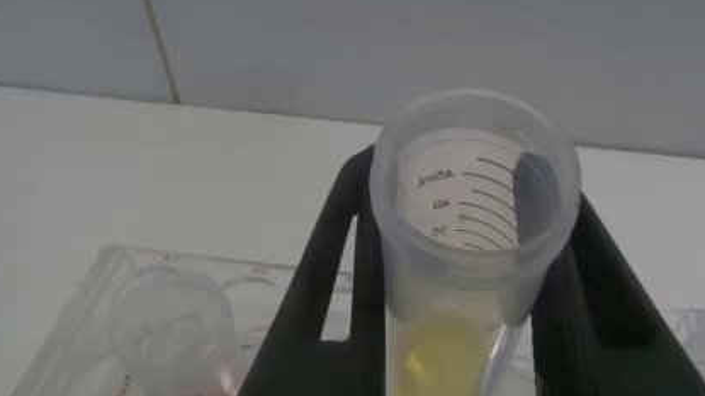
the spot at <67, 272> distance to camera (mm): 324
the spot at <673, 369> depth value (mm): 70
the spot at <204, 181> camera distance (mm): 368
viewer distance to the spot at <626, 102> (mm): 343
spatial distance the spot at <626, 102> to the spot at <663, 289> (mm): 125
